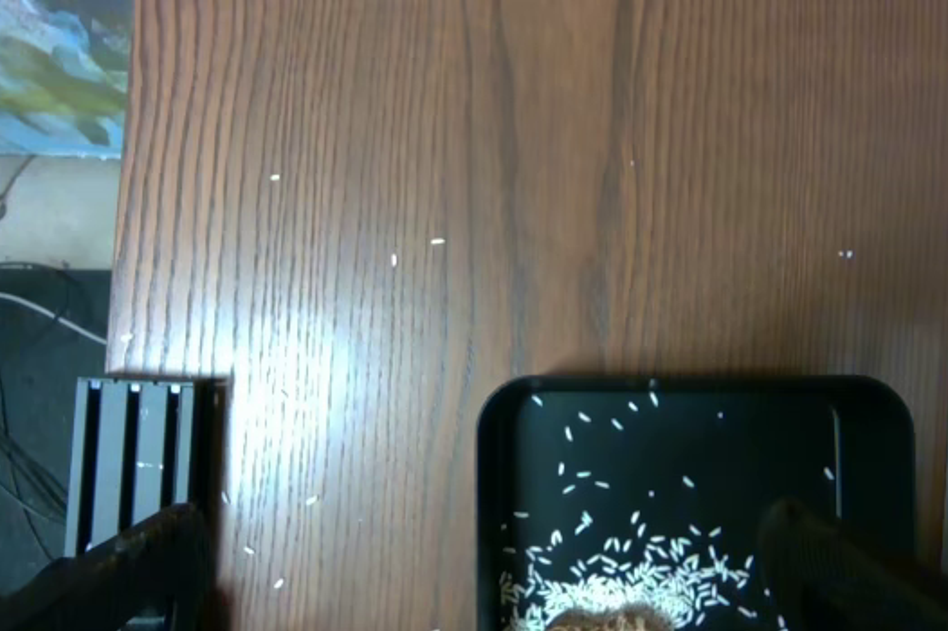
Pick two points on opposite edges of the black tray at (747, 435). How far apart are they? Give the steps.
Actual size ≈ 18.9 cm
Edges: (478, 512), (913, 507)
Apparent size = sqrt((913 - 478)^2 + (512 - 507)^2) = 435 px
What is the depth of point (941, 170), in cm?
29.1
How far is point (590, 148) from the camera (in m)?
0.298
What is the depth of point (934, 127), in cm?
29.2
